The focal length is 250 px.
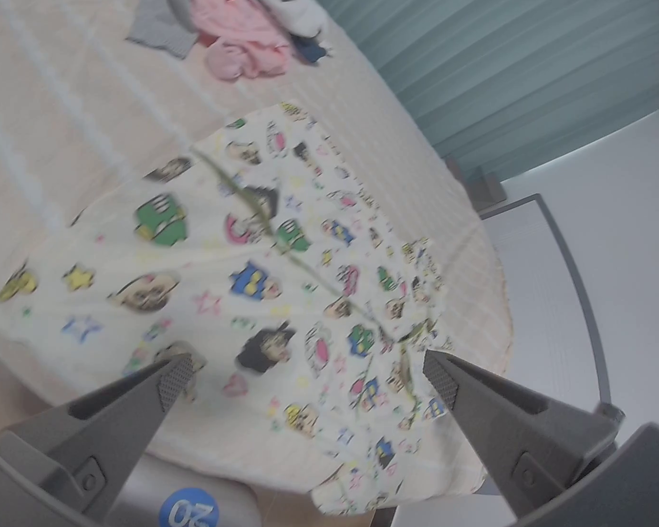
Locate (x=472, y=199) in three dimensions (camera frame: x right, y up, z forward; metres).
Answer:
(0.966, 0.408, 1.510)

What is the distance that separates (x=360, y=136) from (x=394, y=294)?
383 millimetres

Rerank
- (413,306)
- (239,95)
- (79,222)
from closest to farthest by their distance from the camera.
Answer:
(79,222) < (239,95) < (413,306)

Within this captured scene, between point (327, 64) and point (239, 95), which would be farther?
point (327, 64)

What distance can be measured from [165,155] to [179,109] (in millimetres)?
72

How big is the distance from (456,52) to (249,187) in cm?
154.4

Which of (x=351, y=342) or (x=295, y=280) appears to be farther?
(x=351, y=342)

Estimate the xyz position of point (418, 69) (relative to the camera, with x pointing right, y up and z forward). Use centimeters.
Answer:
(54.3, 110.5, 114.0)

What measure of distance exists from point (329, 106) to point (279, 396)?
54.7 cm

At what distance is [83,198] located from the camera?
0.451 ft

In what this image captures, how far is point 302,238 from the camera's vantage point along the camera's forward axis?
302mm

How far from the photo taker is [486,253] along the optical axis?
2.966 feet

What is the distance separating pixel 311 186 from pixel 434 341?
0.38 metres

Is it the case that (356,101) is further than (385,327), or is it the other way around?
(356,101)

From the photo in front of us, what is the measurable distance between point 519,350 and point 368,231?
96.0cm

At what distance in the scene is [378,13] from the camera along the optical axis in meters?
0.94

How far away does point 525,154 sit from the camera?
4.445 ft

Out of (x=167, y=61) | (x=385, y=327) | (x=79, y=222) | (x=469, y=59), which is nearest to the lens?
(x=79, y=222)

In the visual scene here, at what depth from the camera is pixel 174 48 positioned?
21.9cm

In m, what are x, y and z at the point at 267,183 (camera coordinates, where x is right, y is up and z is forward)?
(-0.072, 0.093, 0.272)

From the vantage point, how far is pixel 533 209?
1.23 m

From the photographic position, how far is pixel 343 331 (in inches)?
12.49

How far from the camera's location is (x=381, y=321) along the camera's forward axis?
384 millimetres
